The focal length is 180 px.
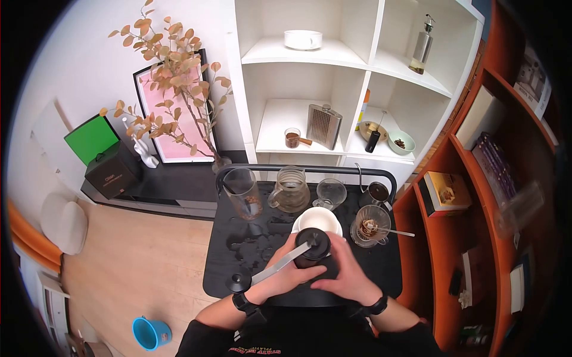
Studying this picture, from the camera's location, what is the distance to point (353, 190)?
595mm

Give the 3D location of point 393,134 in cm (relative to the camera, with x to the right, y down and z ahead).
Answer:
(45.4, -22.7, 67.5)

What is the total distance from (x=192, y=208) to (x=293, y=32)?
1.21 metres

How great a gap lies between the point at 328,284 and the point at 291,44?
1.950 feet

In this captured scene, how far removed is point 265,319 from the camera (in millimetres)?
263

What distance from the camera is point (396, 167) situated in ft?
2.32

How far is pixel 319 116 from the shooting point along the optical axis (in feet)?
1.96

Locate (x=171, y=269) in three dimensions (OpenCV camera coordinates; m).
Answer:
(-0.909, 0.645, 1.112)

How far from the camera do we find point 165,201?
111.8 cm

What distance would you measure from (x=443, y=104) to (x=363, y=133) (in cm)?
37.5

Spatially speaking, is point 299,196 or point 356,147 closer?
point 299,196

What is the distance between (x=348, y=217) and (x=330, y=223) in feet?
0.41

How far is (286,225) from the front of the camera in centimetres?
53.8

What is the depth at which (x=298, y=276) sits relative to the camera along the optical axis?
27.4 centimetres

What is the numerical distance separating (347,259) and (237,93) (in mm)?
509

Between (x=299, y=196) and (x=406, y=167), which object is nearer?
(x=299, y=196)

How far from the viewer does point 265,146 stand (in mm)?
696

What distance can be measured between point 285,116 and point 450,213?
925mm

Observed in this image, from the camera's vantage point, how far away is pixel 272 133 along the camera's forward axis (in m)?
0.75

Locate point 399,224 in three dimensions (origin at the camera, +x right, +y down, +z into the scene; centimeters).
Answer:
(64.4, 21.8, 90.4)
